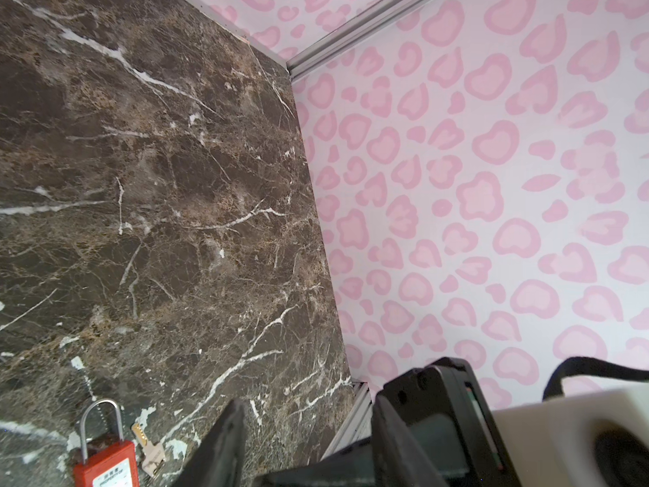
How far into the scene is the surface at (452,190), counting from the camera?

600 millimetres

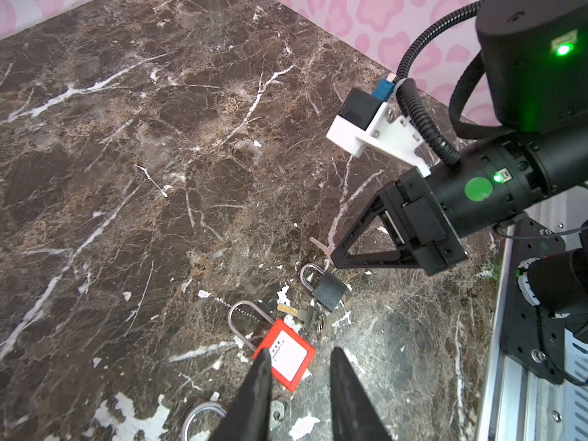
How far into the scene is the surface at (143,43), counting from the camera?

370 millimetres

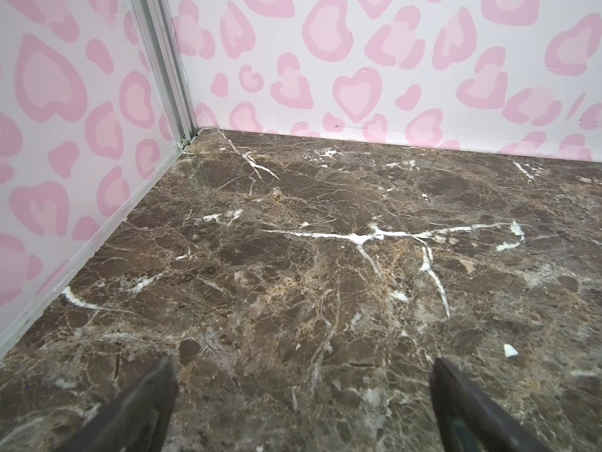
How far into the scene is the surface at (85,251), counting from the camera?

324 millimetres

